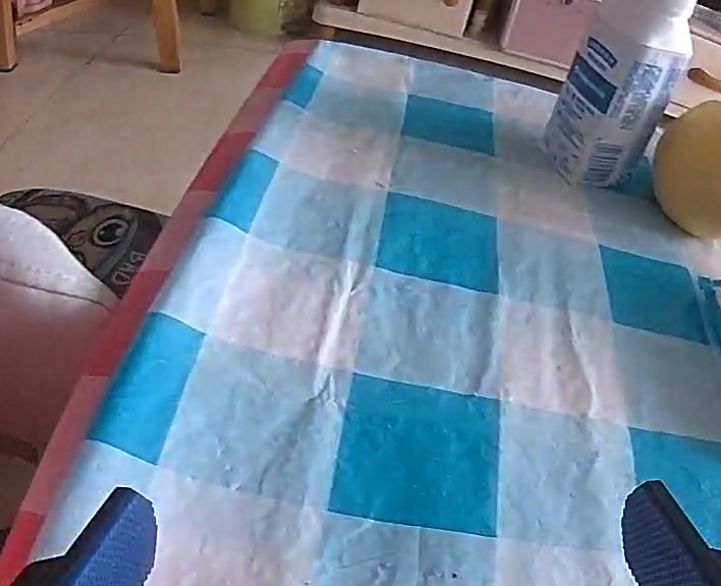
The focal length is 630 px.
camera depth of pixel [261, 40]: 1.398 m
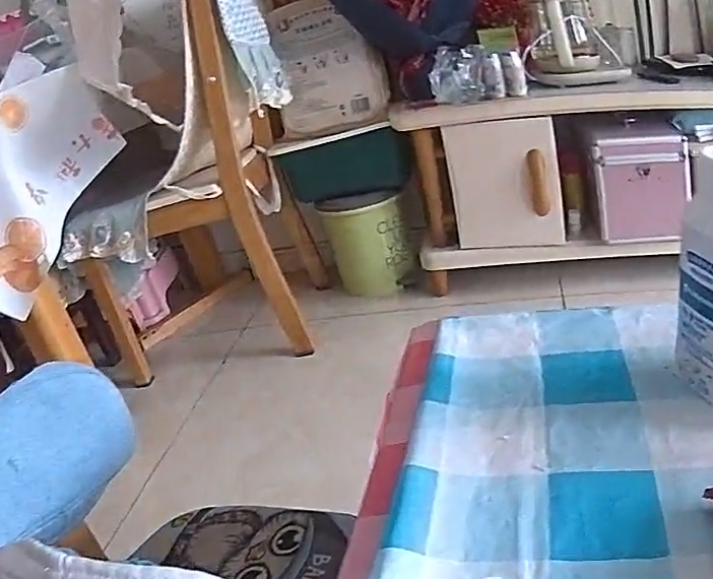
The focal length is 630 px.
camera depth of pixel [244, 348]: 1.481 m
